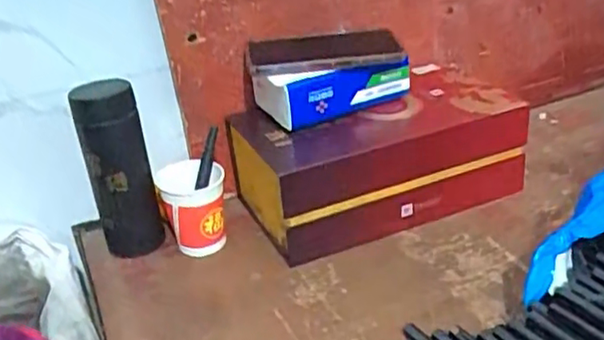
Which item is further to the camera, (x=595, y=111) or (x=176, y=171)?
(x=595, y=111)

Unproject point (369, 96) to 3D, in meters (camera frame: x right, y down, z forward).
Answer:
(0.073, -0.080, 0.682)

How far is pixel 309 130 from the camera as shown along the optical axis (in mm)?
661

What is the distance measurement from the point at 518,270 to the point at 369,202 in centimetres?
16.0

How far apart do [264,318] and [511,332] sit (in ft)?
0.722

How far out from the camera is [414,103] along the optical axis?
0.707m

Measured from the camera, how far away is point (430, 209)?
0.690 metres

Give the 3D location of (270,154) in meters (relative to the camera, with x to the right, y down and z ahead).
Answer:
(-0.031, -0.015, 0.623)

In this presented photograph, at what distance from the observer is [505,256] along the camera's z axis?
62.3 centimetres

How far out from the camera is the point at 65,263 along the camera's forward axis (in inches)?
25.02

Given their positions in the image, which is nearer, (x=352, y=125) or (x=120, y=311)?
(x=120, y=311)

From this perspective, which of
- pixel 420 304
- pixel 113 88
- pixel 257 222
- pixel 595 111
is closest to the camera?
pixel 420 304

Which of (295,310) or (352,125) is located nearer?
(295,310)

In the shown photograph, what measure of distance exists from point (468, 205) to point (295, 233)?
213 millimetres

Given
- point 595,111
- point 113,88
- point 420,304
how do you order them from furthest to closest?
point 595,111 → point 113,88 → point 420,304

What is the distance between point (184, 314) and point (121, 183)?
14.4 cm

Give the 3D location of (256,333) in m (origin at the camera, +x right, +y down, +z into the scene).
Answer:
(-0.040, 0.146, 0.562)

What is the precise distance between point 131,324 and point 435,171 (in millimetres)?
345

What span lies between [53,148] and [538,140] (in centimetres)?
59.7

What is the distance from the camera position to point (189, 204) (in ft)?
2.079

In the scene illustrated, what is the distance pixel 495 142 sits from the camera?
27.18 inches

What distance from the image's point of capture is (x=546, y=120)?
34.40 inches

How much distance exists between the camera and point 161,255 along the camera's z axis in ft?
2.202
